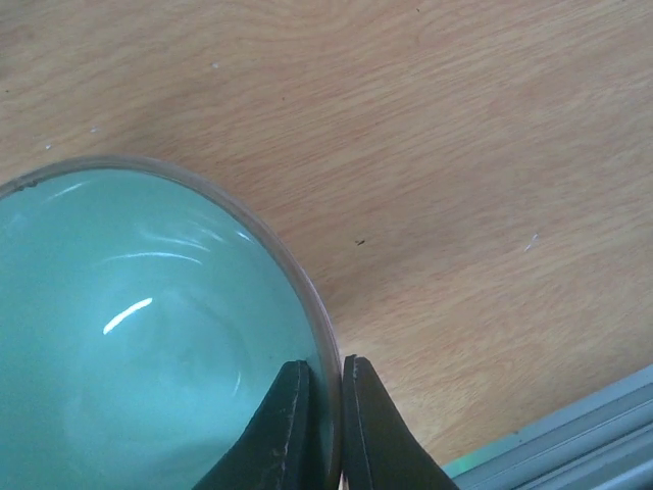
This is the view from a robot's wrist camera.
Am I right that the spot at pixel x=146, y=450 is closer to the camera than the spot at pixel x=134, y=22, or not? Return a boolean. True
From the camera, how far is the spot at pixel x=288, y=429? Roughly 6.1 centimetres.
depth from camera for the spot at pixel x=246, y=142 Estimated at 17.3 centimetres.
closer one? the spot at pixel x=348, y=424 / the spot at pixel x=305, y=31 The spot at pixel x=348, y=424 is the nearer one.
Estimate how far from the lens the spot at pixel x=445, y=179 is. Estimated at 18.2 centimetres.
In three-dimensional space, how far apart are the spot at pixel x=348, y=424 and the spot at pixel x=246, y=142? About 13.3 centimetres.
Straight-line distance, the spot at pixel x=305, y=31 to the spot at pixel x=288, y=429? Roughly 16.7 centimetres.
